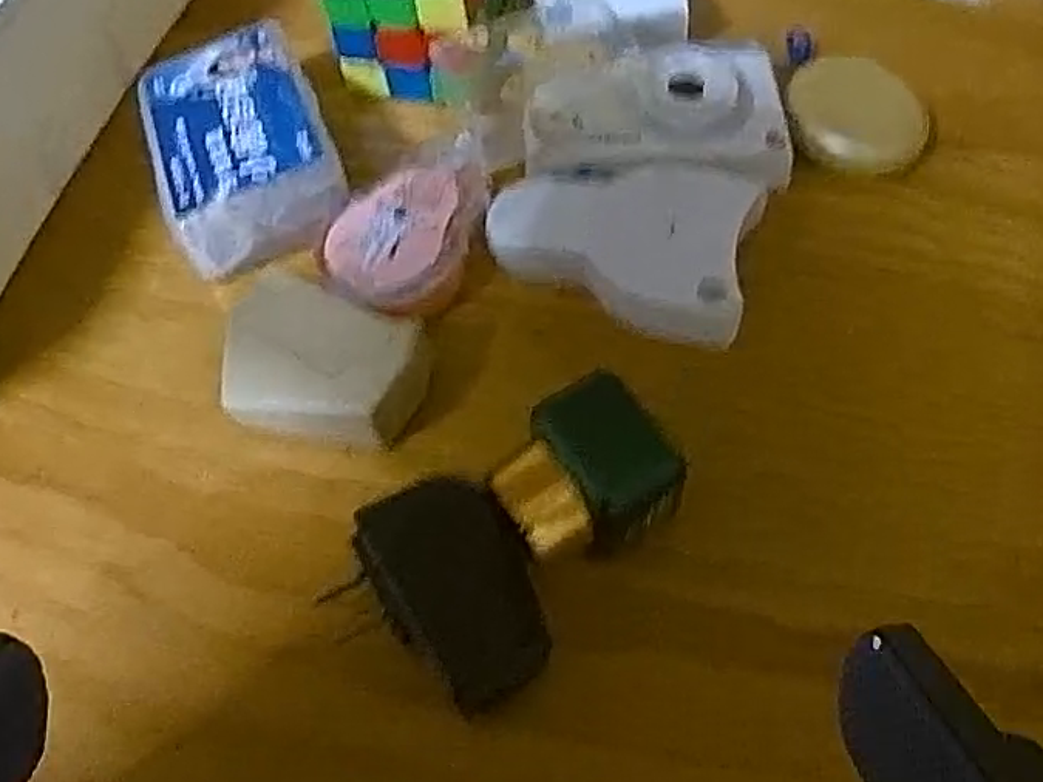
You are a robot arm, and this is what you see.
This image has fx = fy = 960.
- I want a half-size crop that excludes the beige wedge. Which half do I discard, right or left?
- left
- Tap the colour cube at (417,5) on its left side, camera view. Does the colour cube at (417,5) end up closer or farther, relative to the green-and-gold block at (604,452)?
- closer
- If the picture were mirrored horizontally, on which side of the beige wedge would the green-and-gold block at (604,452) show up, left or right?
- left
